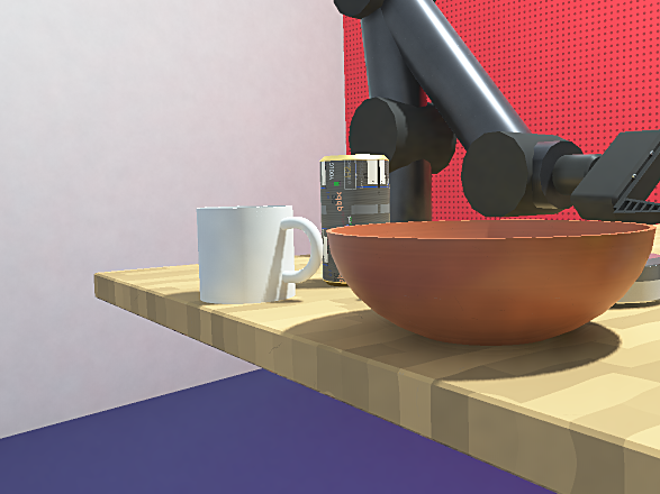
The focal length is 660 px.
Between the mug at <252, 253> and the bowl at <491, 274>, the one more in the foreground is the bowl.
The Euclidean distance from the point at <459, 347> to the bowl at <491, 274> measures 6.8 cm.
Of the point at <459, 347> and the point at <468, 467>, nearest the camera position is the point at <459, 347>.
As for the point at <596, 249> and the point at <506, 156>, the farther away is the point at <506, 156>.
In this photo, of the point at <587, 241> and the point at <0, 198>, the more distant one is the point at <0, 198>.
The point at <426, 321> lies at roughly 34.5 cm from the camera.
